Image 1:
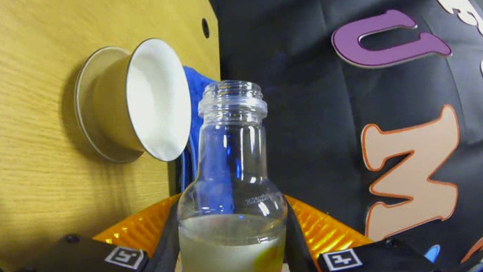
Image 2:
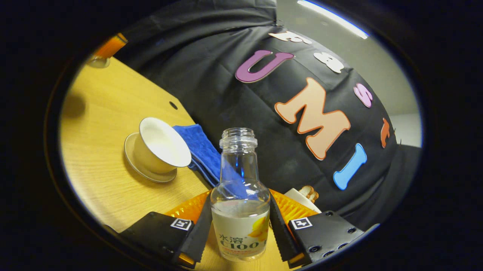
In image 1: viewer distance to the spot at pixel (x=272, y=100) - 21.3 inches
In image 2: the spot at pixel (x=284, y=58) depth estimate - 15.7 inches
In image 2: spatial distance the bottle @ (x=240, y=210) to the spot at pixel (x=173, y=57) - 30.4 inches
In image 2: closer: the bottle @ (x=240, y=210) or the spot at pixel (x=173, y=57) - the bottle @ (x=240, y=210)
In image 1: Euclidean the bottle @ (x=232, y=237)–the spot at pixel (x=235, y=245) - 0.2 inches
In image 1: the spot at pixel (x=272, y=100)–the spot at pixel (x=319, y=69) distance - 6.0 inches
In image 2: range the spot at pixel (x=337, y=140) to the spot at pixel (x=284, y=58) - 19.9 inches
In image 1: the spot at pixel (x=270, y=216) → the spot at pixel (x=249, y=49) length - 21.8 inches
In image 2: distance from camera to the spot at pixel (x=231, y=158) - 4.4 inches
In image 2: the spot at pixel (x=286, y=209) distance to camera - 3.4 inches
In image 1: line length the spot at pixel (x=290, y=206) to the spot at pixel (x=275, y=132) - 15.8 inches
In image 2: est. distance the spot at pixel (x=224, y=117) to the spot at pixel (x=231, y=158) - 18.1 inches
